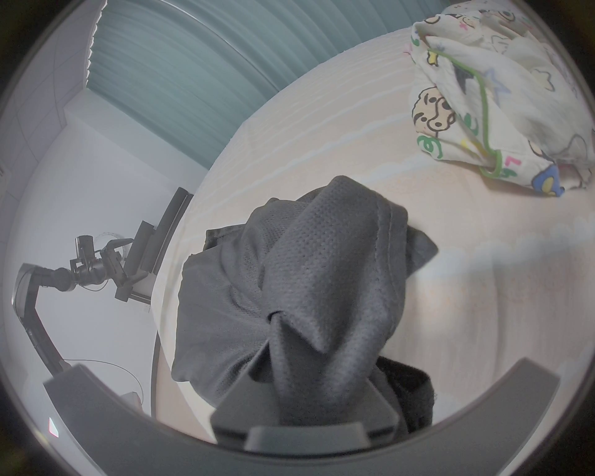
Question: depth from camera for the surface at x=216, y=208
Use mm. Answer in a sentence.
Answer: The distance between the lens and the surface at x=216, y=208 is 359mm.

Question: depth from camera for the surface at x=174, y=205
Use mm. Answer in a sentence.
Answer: The distance between the lens and the surface at x=174, y=205 is 1811mm.

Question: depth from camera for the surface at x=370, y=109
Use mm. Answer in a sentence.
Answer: The distance between the lens and the surface at x=370, y=109 is 158mm.

